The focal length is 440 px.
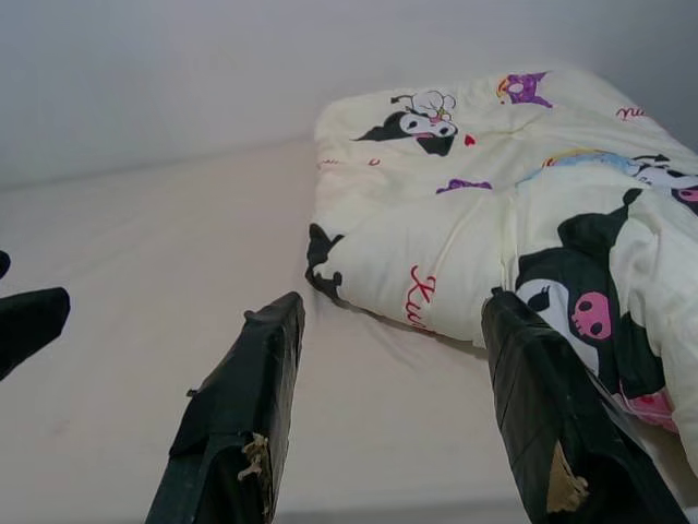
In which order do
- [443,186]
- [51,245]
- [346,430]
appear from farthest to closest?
[51,245] → [443,186] → [346,430]

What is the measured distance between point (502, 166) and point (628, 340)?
42.5cm

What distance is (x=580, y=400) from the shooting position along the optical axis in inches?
2.61

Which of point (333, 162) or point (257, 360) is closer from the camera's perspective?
point (257, 360)

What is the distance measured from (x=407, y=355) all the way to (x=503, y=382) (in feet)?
1.463

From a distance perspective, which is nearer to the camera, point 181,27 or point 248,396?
point 248,396

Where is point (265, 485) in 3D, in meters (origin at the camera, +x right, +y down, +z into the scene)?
(-0.012, 0.033, 0.064)

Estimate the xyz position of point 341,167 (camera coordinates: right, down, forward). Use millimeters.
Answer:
(-15, -165, 818)

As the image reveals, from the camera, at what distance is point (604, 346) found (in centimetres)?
38.3

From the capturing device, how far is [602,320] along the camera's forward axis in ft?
1.258

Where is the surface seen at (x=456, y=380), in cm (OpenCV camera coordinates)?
(11.7, 13.6, 48.9)

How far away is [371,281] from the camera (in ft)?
1.779

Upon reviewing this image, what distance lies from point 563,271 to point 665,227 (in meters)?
0.087

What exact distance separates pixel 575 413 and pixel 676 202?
0.423 metres

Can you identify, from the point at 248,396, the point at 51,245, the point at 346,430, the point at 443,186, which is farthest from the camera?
the point at 51,245

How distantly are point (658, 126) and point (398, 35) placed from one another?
0.522m

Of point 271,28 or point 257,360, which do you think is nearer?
point 257,360

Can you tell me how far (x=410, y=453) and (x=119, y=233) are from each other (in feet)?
2.437

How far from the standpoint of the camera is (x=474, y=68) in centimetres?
96.9

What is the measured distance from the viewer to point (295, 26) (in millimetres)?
929

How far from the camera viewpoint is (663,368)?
1.109 feet

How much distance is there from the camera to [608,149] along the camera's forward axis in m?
0.722

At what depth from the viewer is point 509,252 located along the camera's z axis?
0.459m
